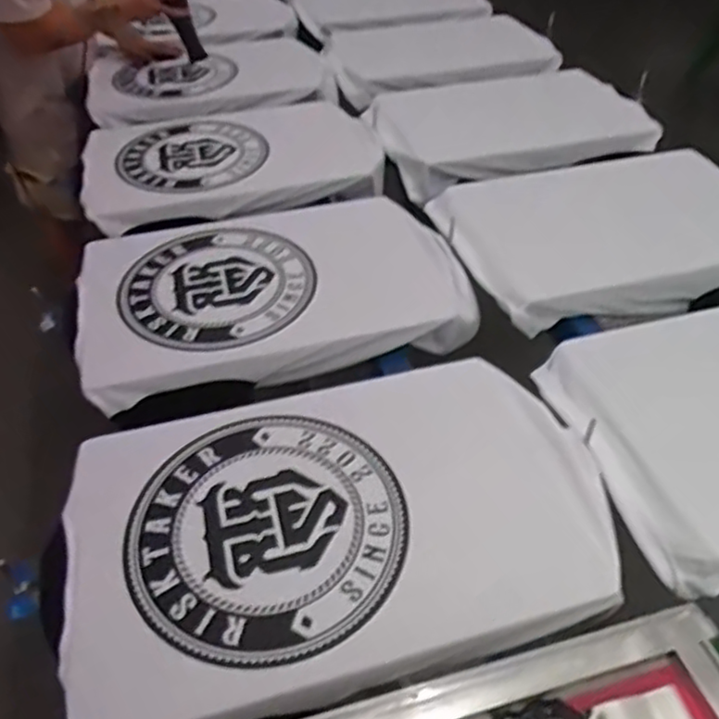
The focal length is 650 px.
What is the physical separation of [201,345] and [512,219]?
2.550 feet

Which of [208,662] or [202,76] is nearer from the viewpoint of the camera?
[208,662]

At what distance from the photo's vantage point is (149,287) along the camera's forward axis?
1.186m

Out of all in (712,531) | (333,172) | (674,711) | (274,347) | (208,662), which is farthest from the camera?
(333,172)

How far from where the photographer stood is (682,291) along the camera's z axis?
1.221 m

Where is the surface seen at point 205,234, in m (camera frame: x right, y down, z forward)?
(-0.311, -0.252, 1.314)

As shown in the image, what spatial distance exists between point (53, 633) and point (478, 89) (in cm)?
145.3

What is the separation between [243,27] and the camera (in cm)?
243.6

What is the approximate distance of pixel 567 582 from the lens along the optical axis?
2.945 feet

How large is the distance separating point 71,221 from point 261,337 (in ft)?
4.533

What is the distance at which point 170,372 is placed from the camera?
103.1cm

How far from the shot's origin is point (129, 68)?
2019 millimetres

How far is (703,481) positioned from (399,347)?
49.5 centimetres

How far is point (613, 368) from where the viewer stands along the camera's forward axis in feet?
3.291

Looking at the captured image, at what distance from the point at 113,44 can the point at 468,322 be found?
4.925 ft

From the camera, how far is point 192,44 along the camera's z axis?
6.514 feet

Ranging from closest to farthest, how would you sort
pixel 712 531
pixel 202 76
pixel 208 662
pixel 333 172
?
pixel 208 662, pixel 712 531, pixel 333 172, pixel 202 76

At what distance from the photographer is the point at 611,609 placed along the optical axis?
759 mm

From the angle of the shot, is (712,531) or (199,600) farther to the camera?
(712,531)

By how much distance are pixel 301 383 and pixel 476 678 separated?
56.2cm

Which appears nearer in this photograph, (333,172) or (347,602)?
(347,602)

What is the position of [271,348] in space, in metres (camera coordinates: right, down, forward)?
(-0.145, -0.017, 1.066)

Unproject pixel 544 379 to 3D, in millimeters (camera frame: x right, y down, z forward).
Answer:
(295, 32, 1039)
